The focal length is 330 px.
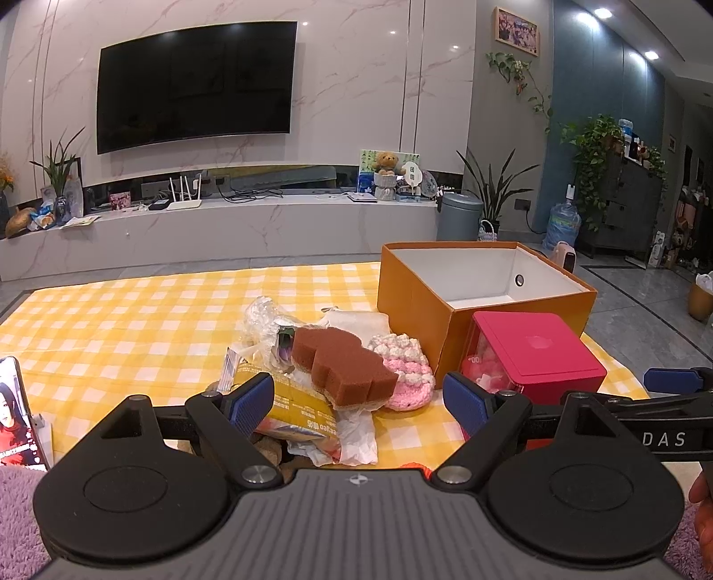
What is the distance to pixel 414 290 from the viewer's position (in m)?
0.433

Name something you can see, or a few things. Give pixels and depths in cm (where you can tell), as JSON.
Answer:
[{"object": "TV bench", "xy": [223, 227], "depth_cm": 169.3}, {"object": "open orange box", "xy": [481, 295], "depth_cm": 63.0}, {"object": "phone", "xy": [18, 412]}, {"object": "brown bear-shaped sponge", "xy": [341, 364], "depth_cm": 31.7}, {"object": "yellow packet", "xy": [298, 408], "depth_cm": 27.2}, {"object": "yellow checked cloth", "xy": [133, 321], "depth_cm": 47.3}]

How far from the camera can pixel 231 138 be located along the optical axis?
5.554 ft

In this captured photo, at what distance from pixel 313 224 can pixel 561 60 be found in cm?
242.2

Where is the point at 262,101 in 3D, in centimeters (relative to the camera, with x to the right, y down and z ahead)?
(-54.1, -108.8, 156.0)

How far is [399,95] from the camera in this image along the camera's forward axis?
70.68 inches

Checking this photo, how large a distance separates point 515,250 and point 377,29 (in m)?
1.828

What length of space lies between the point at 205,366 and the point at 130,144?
6.007 ft

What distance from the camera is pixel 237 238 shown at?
1.742m

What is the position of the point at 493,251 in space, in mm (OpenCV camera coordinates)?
(255, -89, 593)

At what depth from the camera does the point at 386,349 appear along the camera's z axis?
382 millimetres

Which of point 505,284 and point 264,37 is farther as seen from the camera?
point 264,37

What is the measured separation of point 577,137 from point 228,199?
2.622 metres

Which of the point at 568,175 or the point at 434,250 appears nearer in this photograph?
the point at 434,250

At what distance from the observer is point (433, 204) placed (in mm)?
1975

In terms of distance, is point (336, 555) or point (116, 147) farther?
point (116, 147)

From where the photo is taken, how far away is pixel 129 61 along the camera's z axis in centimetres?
119.2

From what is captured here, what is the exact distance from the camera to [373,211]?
1860mm
